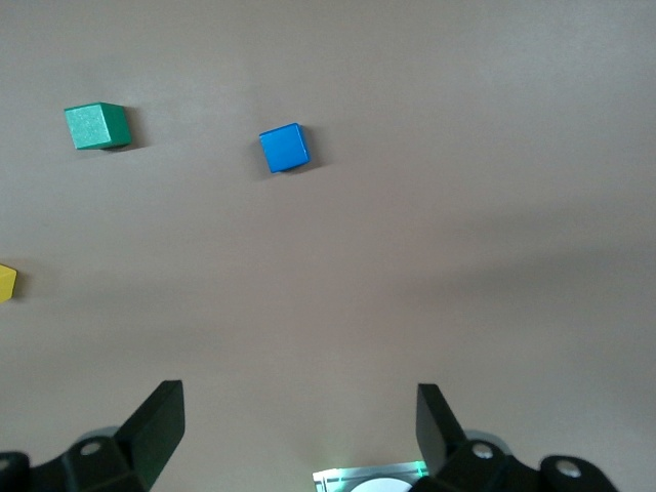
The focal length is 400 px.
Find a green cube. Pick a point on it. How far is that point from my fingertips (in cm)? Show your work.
Where the fingertips would meet: at (304, 392), depth: about 16.4 cm
Green cube: at (98, 123), depth: about 48.2 cm
Ahead = object depth - fingertip depth = 48.2 - 16.4 = 31.8 cm
Right of the fingertips: about -27.3 cm
Down from the fingertips: about -21.2 cm
Distance = sqrt(ahead^2 + right^2 + down^2) = sqrt(31.8^2 + (-27.3)^2 + (-21.2)^2) = 47.0 cm
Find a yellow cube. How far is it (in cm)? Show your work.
Location: (7, 276)
Edge pixels: (8, 268), (8, 299)
Apparent span = 299 - 268 = 31 px
Real span: about 4.7 cm
Depth = focal length * real span / apparent span = 400 * 4.7 / 31 = 60.6 cm
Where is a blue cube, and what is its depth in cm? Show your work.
Location: (283, 144)
Edge pixels: (279, 128), (291, 168)
Apparent span = sqrt((291 - 279)^2 + (168 - 128)^2) = 42 px
Real span: about 4.9 cm
Depth = focal length * real span / apparent span = 400 * 4.9 / 42 = 46.7 cm
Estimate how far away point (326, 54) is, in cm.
50.4
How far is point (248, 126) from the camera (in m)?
0.528
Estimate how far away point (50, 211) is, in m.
0.563
